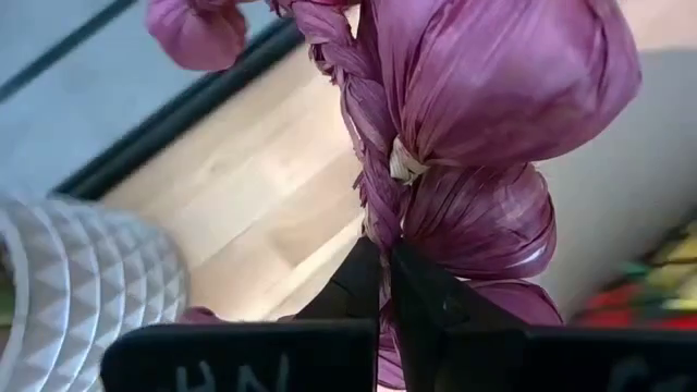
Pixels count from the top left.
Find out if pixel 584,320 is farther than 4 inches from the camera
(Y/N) Y
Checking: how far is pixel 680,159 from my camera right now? 9.5 inches
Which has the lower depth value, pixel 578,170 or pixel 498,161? pixel 498,161
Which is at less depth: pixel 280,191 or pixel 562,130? pixel 562,130
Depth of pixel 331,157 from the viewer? 10.5 inches
